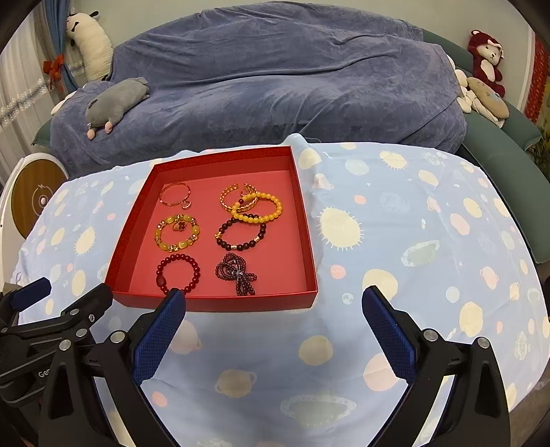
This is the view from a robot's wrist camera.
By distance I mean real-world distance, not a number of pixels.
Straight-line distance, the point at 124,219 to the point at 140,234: 0.079 m.
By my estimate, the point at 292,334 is 0.206 m from the camera.
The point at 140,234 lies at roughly 0.286 m from the camera.
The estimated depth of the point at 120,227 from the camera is 0.312 m.
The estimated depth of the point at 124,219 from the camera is 0.324 m.
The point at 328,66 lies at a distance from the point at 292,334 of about 1.216 m.
